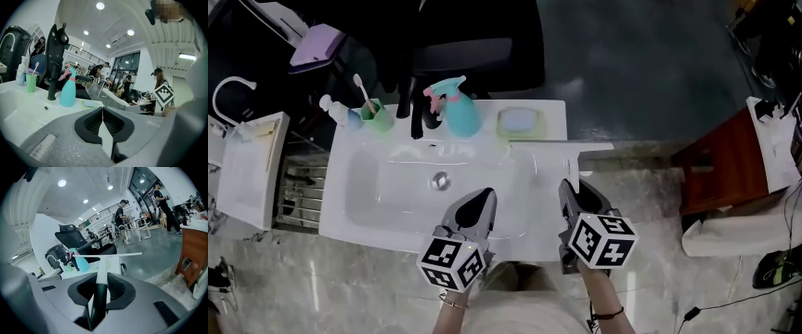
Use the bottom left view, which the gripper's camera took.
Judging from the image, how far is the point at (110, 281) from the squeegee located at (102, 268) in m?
The distance is about 0.03 metres.
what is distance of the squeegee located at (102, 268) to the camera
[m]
The squeegee located at (102, 268) sits about 0.11 metres away.
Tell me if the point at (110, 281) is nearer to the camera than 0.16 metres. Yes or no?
yes
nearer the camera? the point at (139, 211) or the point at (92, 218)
Pretty sure it's the point at (139, 211).
